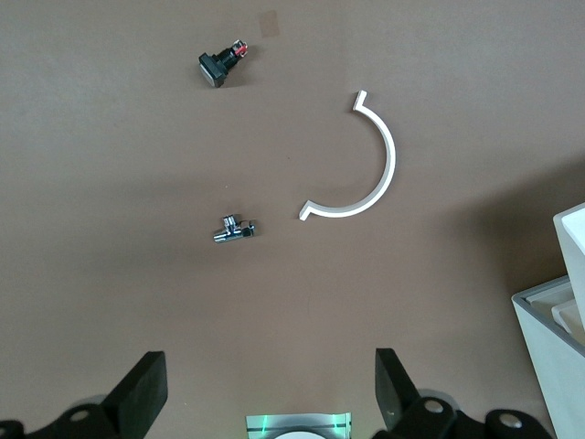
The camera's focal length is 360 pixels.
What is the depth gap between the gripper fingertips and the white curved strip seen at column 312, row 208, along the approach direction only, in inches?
about 13.9 inches

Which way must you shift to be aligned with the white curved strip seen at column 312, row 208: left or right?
right

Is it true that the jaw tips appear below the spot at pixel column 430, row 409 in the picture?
no

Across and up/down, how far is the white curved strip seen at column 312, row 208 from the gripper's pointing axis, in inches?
right 1.3 inches; up 2.1 inches

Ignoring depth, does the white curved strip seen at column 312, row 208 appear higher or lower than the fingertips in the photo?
higher

